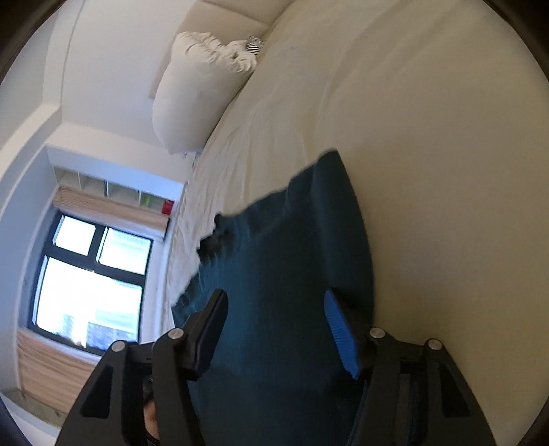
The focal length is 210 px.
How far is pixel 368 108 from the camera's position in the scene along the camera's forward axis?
13.8 centimetres

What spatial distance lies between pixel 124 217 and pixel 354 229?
2709 millimetres

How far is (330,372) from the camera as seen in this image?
106 mm

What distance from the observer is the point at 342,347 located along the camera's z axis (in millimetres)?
81

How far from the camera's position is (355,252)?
116 mm

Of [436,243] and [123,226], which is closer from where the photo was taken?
[436,243]

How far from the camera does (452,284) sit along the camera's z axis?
0.067 m

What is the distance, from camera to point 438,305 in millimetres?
71

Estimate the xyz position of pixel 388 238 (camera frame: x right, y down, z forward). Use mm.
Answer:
(62, 0, 105)

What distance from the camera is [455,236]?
70mm

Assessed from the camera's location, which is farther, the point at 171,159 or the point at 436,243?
the point at 171,159

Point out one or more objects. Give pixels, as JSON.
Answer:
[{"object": "garment", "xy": [284, 274]}, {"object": "window", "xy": [89, 274]}]

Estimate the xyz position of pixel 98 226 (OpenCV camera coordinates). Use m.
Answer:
(-2.266, -0.151, 2.018)

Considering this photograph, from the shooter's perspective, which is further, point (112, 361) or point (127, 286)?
point (127, 286)

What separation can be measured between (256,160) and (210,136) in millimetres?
920

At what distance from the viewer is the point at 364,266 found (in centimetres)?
11.1

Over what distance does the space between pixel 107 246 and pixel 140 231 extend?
1.649 feet

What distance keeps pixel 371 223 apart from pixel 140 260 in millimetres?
2818
